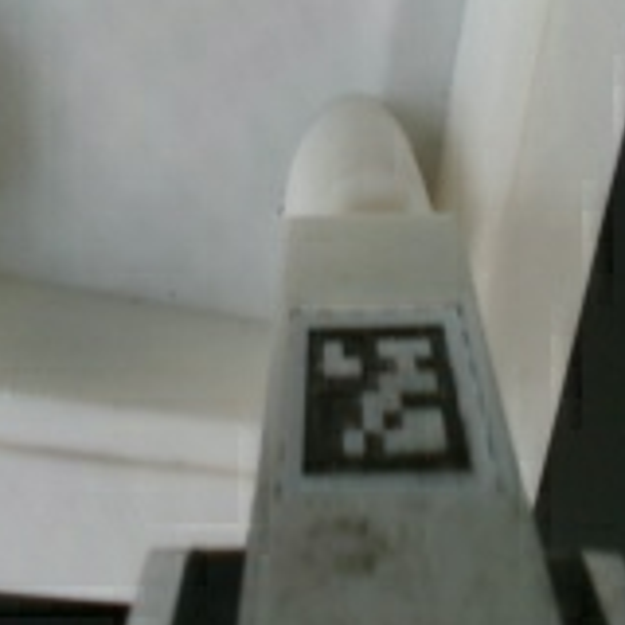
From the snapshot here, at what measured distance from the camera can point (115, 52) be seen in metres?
0.13

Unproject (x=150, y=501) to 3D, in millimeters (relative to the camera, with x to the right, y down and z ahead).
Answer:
(-34, 22, 133)

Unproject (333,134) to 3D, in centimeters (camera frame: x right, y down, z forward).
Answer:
(0.5, -2.2, 13.2)

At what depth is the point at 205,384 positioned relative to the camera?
135 millimetres

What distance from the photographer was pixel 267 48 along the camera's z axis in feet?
0.44

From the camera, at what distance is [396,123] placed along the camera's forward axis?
0.14 meters

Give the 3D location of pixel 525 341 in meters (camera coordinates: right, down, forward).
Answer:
(0.046, 0.004, 0.131)

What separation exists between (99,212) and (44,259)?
1.4cm

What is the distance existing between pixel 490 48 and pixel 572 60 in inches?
0.60

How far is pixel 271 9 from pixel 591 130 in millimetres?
67

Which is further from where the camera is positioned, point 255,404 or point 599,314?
point 599,314

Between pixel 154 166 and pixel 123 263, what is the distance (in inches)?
0.62

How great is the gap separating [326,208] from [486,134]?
0.107ft

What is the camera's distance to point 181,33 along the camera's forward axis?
13.2 cm

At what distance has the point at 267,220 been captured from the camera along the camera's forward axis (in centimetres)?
14.5

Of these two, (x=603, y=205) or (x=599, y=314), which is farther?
(x=599, y=314)

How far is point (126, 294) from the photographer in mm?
147

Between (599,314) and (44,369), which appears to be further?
(599,314)

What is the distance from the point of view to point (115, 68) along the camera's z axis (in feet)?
0.43

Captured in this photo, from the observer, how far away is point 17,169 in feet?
0.45

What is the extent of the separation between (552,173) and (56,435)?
0.339 feet
